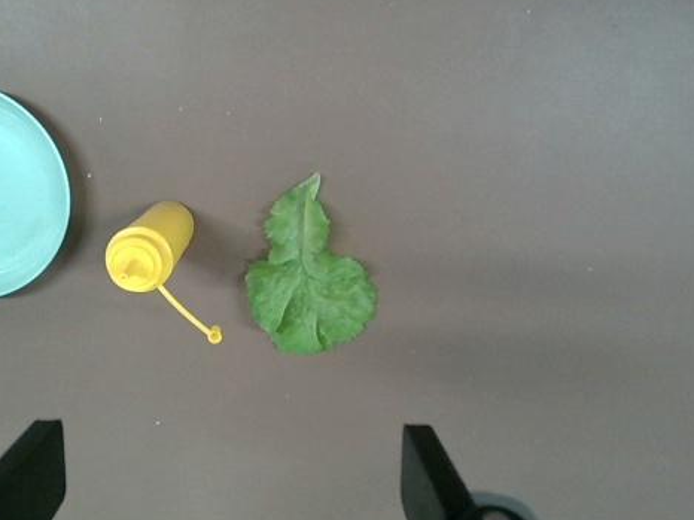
Q: Is a small leftward camera yaw a good way to centre the yellow squeeze bottle located at <142, 255>? Format: JSON
A: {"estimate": "yes"}
Q: Does moving the leaf rightward, as the camera sees it, eat into the gap between it and the yellow squeeze bottle located at <142, 255>? Format: JSON
A: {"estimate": "no"}
